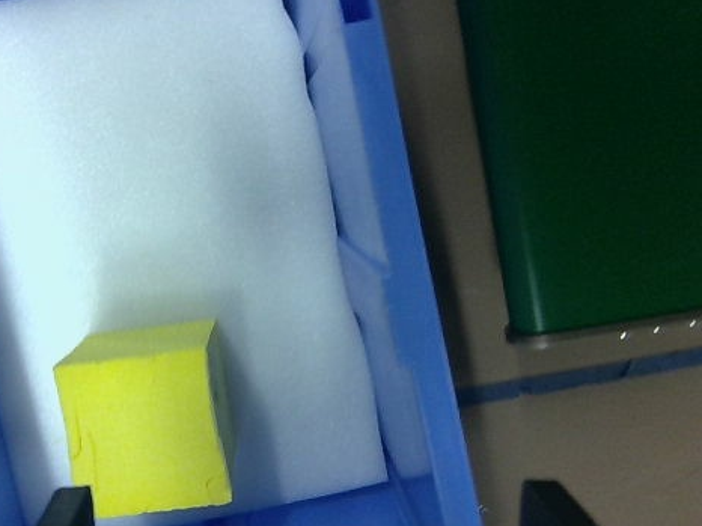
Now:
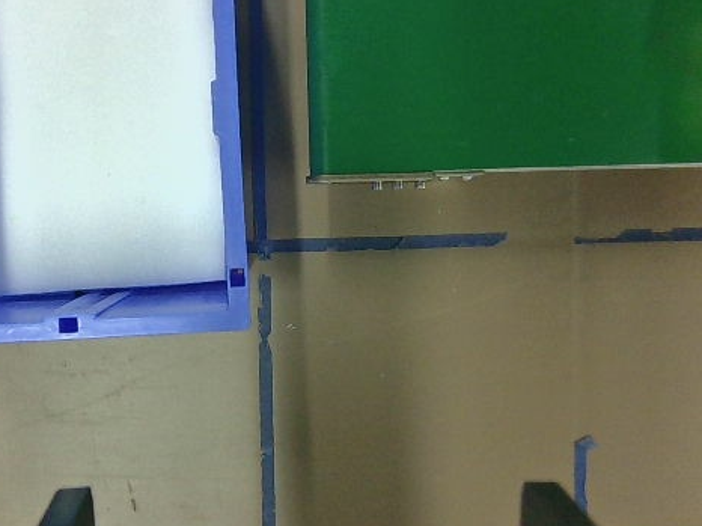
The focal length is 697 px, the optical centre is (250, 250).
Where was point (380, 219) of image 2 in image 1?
[592, 342]
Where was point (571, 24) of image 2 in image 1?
out of view
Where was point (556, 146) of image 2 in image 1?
out of view
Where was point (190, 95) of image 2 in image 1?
[292, 221]
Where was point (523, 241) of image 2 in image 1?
out of view
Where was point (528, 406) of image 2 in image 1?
out of view
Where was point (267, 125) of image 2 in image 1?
hidden
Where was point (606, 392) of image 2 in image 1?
out of view
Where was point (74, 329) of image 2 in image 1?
out of view
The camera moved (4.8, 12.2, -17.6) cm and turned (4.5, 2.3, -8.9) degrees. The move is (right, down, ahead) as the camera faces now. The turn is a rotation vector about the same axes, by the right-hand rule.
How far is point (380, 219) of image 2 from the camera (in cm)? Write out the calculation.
Match in image 1: (592, 342)
Lens distortion: small
Without the rotation = (592, 342) rotated by (-4.5, -2.3, 8.9) degrees = (541, 446)
Disparity in y = 446 - 219 = 227 px
Pixels from centre = 446 - 250 = 196 px
Depth = (focal length · move down - pixels from centre · move ahead) / disparity = (697 · 12.2 - 196 · (-17.6)) / 227 = (8503.4 - (-3449.6)) / 227 = 11953 / 227 = 52.7 cm
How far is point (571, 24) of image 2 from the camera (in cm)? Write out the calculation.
Match in image 1: out of view, so can't triangulate
Estimated depth ≈ 45.2 cm
